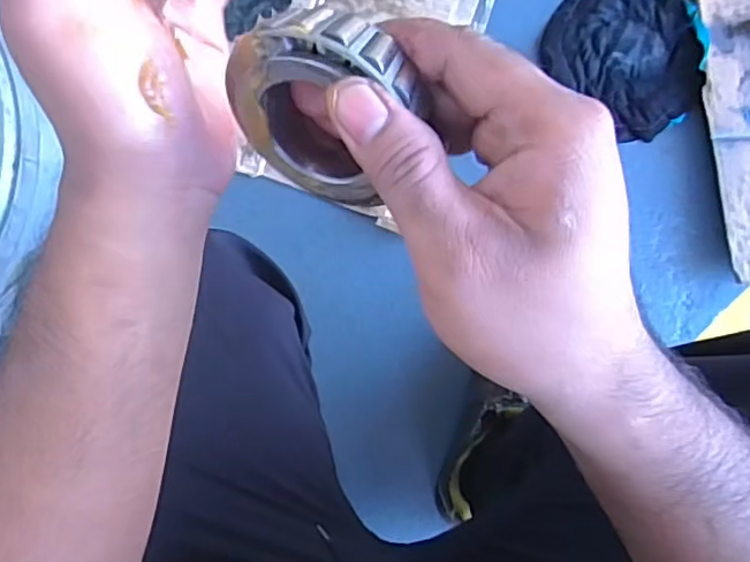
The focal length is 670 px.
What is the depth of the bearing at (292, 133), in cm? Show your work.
Edges: (254, 26), (426, 118)
Physical size ≈ 6.4 cm
Size in pixels = √((426 - 254)² + (118 - 26)²) = 195 px
Depth = focal length · physical size / size in pixels = 670 · 6.4 / 195 = 22.0 cm
